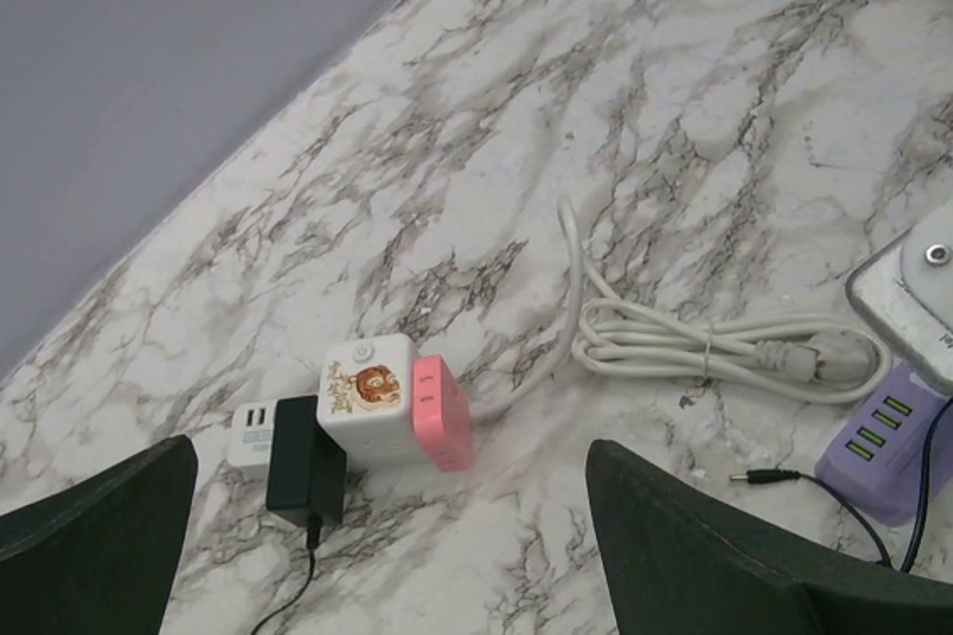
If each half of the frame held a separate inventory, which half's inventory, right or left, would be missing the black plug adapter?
Right.
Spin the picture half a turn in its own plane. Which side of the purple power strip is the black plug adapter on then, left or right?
Right.
